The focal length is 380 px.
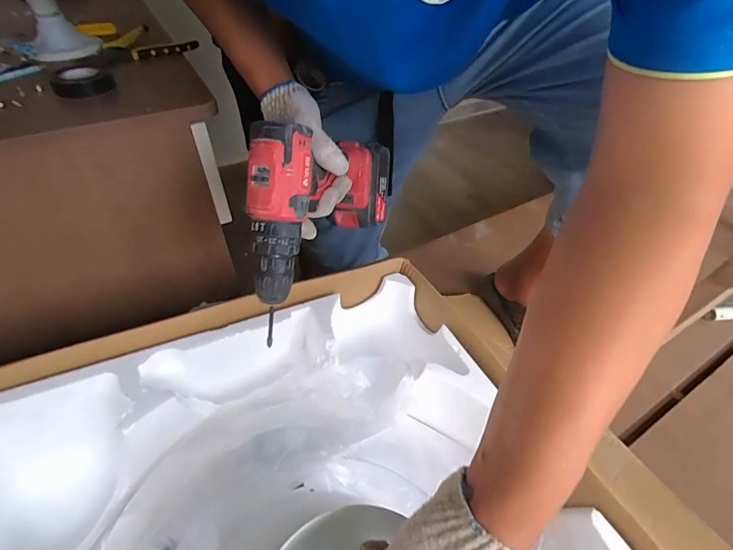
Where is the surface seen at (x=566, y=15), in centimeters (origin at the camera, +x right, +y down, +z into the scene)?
(20.9, -27.0, 37.9)

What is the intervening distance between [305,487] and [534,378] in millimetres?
314

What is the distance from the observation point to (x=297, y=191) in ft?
1.11

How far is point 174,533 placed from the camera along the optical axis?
38.2 centimetres

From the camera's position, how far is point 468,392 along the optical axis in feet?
1.51

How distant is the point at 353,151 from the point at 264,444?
1.161ft

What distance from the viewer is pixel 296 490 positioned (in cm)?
43.7

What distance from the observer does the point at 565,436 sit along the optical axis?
0.22 metres

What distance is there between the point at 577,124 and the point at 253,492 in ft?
1.72

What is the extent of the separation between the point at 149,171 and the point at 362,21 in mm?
325

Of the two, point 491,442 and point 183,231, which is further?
point 183,231

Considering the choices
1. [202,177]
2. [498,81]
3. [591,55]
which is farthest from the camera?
[202,177]

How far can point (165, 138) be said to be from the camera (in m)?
0.46

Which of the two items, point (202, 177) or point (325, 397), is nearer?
point (325, 397)

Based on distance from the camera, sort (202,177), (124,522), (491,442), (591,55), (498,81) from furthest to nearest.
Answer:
1. (202,177)
2. (498,81)
3. (124,522)
4. (591,55)
5. (491,442)

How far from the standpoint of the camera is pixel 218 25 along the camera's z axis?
0.39 metres

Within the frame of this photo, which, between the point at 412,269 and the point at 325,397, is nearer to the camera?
the point at 325,397

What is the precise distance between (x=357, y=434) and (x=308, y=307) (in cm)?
16.6

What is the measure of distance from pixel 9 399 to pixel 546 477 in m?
0.47

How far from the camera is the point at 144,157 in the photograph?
1.484 ft

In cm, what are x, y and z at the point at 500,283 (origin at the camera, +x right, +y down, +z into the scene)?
(25.3, 1.4, 71.5)

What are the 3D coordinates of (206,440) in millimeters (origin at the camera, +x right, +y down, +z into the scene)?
(-182, 187, 453)

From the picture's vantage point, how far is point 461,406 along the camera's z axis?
45.4cm
